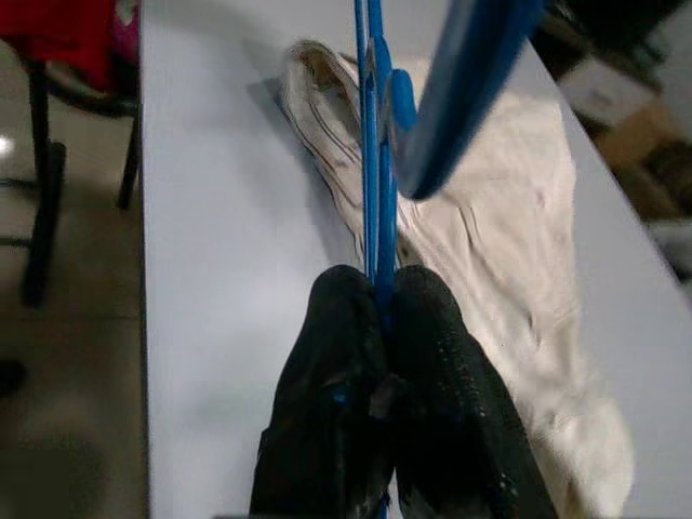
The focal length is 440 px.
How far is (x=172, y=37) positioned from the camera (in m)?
0.357

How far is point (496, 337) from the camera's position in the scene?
0.993 ft

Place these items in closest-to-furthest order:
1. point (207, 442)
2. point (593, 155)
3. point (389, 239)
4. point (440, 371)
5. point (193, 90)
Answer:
point (440, 371)
point (389, 239)
point (207, 442)
point (193, 90)
point (593, 155)

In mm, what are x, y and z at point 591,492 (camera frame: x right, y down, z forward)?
(123, 118, 215)

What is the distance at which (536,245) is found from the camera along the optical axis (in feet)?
1.293

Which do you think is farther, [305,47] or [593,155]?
[593,155]

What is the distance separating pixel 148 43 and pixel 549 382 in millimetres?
387

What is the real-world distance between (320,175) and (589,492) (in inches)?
10.46

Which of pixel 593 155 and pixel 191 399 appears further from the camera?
pixel 593 155

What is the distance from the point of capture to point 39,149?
0.766 m

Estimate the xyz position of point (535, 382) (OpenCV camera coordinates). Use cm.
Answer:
(12.7, 8.5, 28.8)

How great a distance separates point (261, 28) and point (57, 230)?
2.332ft

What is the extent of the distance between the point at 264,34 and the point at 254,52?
0.113 ft

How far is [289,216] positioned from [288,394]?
0.837ft

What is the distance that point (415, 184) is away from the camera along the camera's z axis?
0.061 metres

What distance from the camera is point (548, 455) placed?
222 mm

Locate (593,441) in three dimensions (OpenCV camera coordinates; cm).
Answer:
(14.3, 10.8, 24.9)

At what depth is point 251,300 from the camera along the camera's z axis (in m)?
0.266

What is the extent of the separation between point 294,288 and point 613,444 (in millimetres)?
213

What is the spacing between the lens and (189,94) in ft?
1.094

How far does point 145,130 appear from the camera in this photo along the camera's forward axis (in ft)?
0.983

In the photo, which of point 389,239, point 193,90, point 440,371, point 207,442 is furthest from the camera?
point 193,90

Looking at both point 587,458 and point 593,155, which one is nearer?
point 587,458
